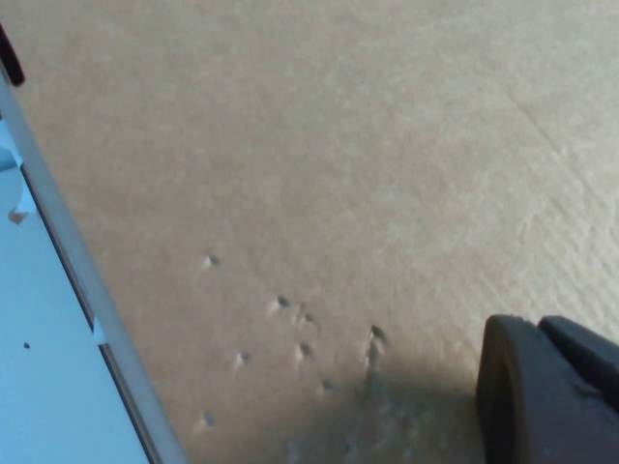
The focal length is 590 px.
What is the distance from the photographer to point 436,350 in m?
0.12

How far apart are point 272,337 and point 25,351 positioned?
0.35 meters

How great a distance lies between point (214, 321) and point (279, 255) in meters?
0.02

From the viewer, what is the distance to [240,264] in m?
0.12

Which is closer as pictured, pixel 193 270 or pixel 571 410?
pixel 571 410

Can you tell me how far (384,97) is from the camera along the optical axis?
148 mm

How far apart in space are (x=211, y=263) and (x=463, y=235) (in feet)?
0.19

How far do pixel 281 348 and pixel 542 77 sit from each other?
105 mm

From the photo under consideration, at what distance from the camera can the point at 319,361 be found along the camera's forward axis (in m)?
0.12

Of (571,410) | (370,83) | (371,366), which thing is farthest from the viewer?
(370,83)

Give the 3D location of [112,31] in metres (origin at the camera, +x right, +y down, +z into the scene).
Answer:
(-0.049, -0.051, 0.146)

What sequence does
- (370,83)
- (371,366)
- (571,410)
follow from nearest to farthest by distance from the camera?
(571,410)
(371,366)
(370,83)

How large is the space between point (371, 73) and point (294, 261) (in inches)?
2.30

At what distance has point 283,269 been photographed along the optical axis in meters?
0.12

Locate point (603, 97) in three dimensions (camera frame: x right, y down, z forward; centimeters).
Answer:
(7.9, -3.8, 16.1)

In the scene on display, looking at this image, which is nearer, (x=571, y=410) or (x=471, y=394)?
(x=571, y=410)

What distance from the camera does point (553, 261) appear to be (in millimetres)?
135

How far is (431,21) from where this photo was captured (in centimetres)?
16.5

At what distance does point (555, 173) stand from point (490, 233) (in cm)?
2.7

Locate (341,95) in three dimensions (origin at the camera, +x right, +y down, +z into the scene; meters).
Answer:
(0.008, -0.035, 0.146)

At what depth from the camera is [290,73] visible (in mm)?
147

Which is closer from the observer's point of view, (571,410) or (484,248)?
(571,410)

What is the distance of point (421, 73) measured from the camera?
0.507 ft
